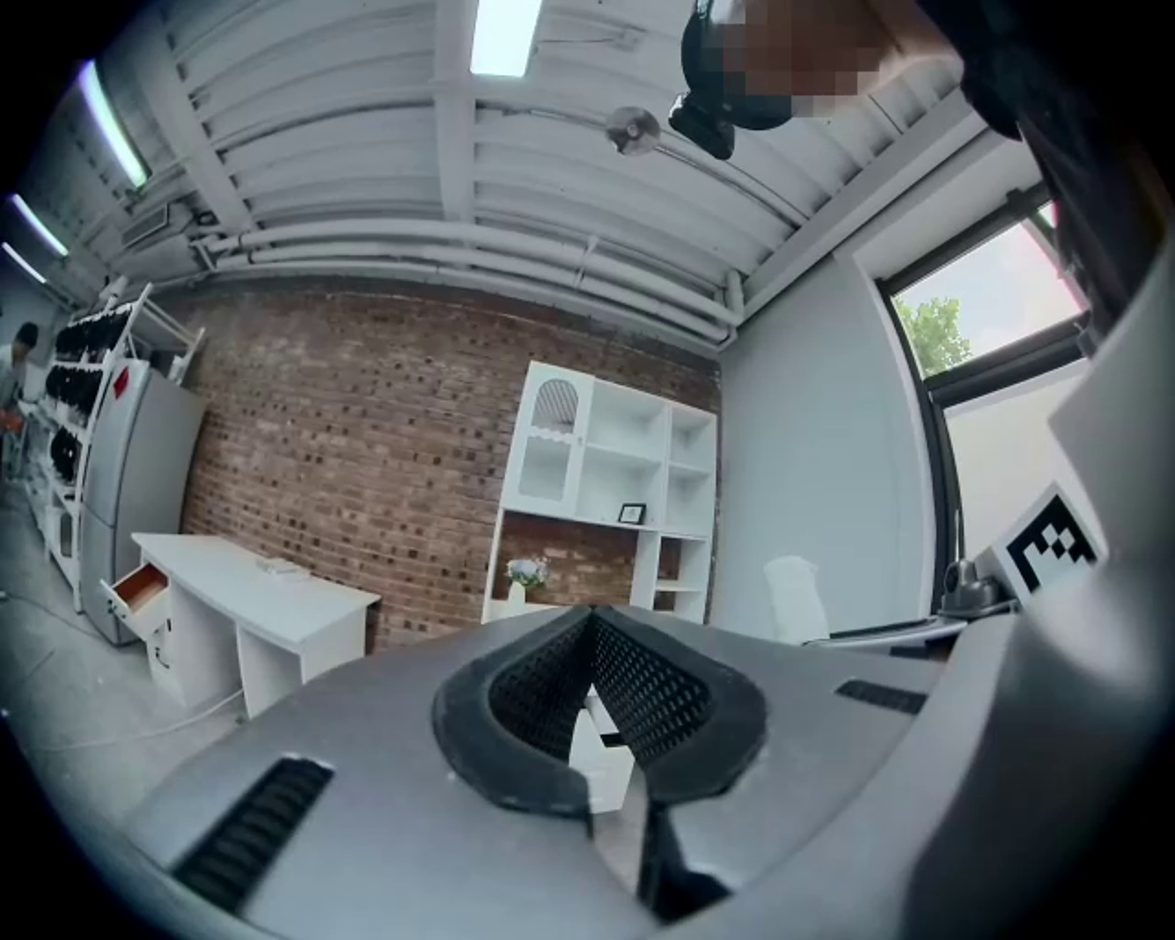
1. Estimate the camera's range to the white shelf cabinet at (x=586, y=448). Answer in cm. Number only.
119.3
